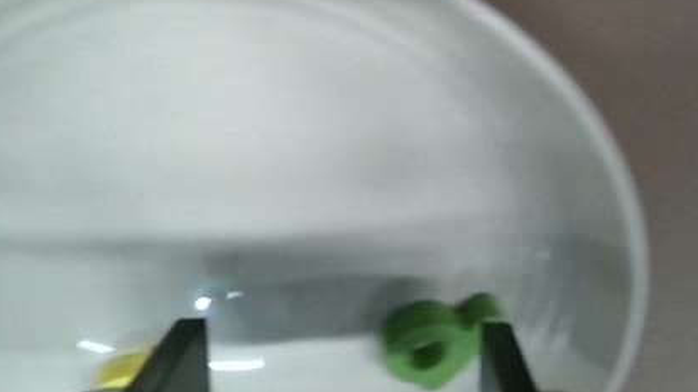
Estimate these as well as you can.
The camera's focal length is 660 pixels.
Operator: Robot, how far are your fingertips from the plate at (183, 129)? [centimetres] Round it.
Robot: 7 centimetres
